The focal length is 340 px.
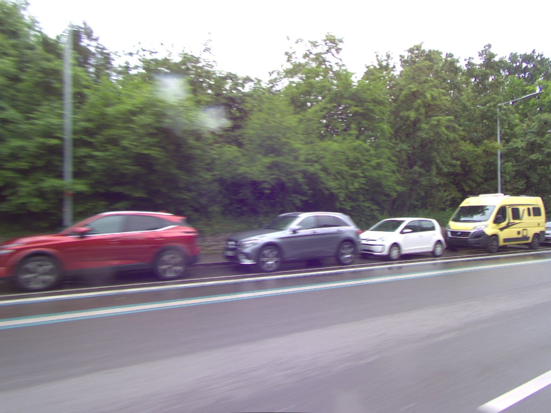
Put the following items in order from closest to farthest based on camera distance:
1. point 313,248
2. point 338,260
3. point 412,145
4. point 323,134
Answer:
1. point 313,248
2. point 338,260
3. point 323,134
4. point 412,145

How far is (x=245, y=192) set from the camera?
1455 centimetres

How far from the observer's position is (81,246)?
7.23 metres

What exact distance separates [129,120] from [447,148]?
1926 centimetres

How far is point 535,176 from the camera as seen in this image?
24587 millimetres

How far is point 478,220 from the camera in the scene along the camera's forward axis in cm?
1475

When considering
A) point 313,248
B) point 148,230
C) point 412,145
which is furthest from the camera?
point 412,145

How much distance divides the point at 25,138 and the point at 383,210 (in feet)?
49.7

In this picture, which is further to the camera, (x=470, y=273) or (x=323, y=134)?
(x=323, y=134)

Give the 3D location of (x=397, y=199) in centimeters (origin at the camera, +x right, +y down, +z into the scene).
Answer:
(761, -40, 2118)

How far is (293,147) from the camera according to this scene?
13.0 meters

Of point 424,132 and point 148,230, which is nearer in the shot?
point 148,230

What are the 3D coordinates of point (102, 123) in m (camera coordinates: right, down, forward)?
(-5.77, -2.66, 11.25)

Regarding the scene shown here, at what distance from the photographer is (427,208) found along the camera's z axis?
20126 mm

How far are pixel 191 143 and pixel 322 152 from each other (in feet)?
18.0

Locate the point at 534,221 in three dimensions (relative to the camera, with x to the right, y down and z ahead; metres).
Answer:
(12.62, 0.70, 16.55)

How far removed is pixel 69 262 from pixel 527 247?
57.2ft

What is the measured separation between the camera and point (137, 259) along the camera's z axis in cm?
783

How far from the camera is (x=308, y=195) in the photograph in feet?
53.2

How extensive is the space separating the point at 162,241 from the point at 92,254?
4.94 feet

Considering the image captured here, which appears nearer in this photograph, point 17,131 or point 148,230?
point 148,230

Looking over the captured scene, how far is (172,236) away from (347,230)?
18.2 feet

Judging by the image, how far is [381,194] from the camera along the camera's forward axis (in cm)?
1874
